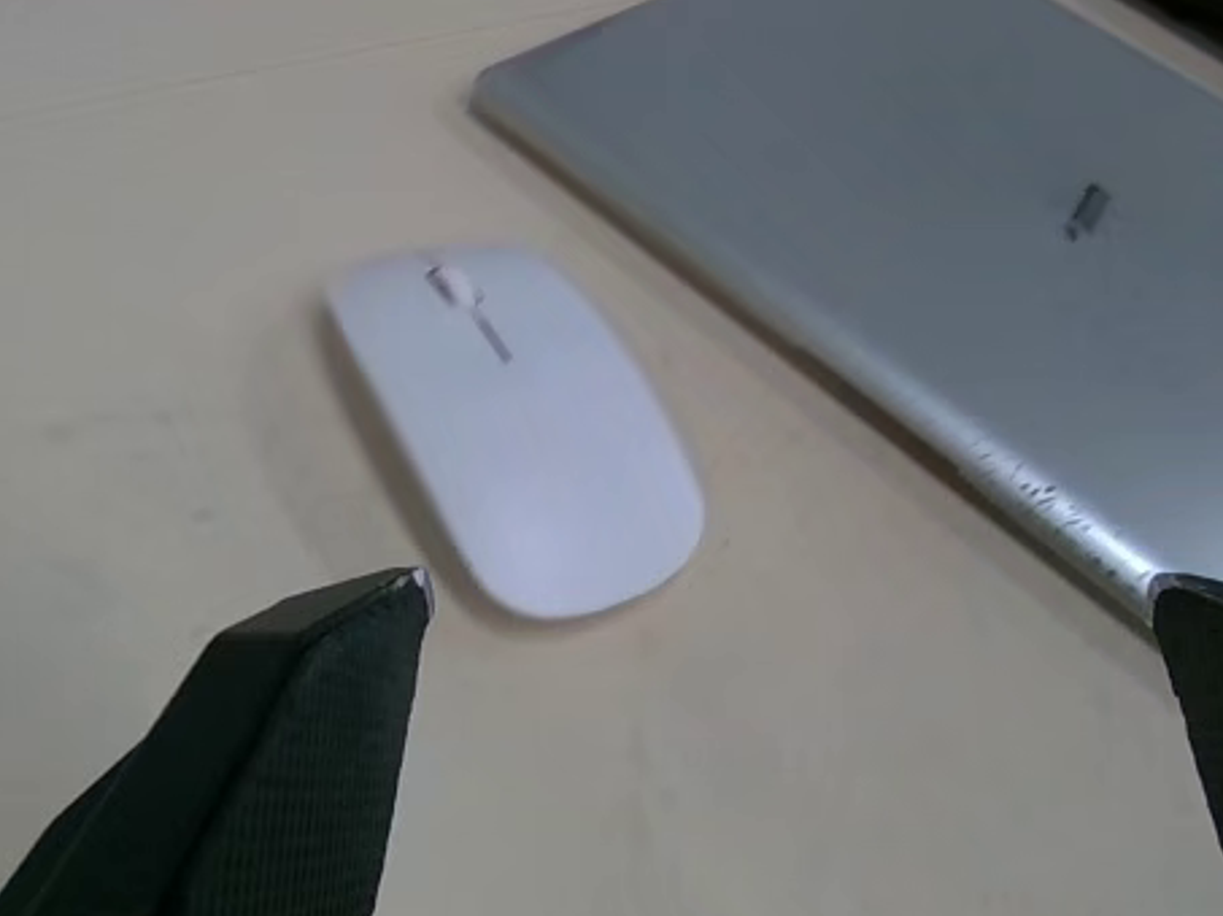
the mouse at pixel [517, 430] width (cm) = 5.2
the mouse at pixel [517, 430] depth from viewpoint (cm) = 21.5
